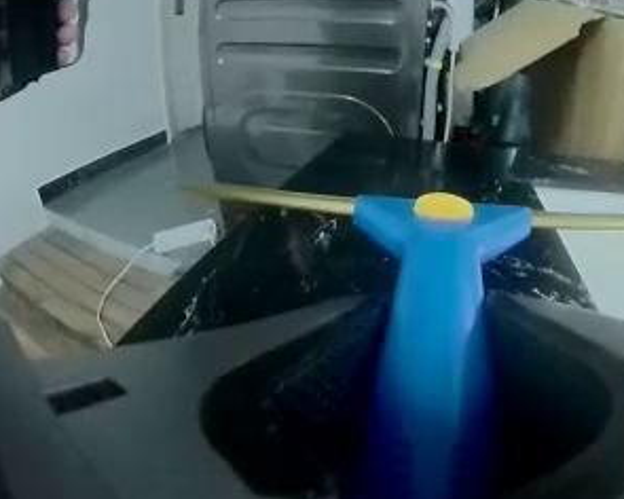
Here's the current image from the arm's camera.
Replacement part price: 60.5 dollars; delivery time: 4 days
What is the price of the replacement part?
The replacement part costs 60.5 dollars.
depth from camera for the spot at (x=265, y=132)
Roughly is fine. Write numbers in words.
six hundred ninety-one millimetres
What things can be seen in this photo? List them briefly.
blue tool, thin rod, dark counter, cardboard box, metal panel, white cable
Figure out whether the dark counter at (x=269, y=235) or the point at (x=314, y=53) is nearer the camera.
the dark counter
Please tell me the depth of the spot at (x=339, y=24) as seen from the camera. Roughly is fine. Write numbers in words.
five hundred one millimetres
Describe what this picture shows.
A blue piece with a yellow round top and a thin tan rod across it stands in front of a dark, shiny, marbled surface, with a grey metal panel and a cardboard box in the background.
Say whether the spot at (x=500, y=134) is located less than 600 millimetres from the camera that shot this. (yes/no)
no
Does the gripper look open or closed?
can't tell from this view
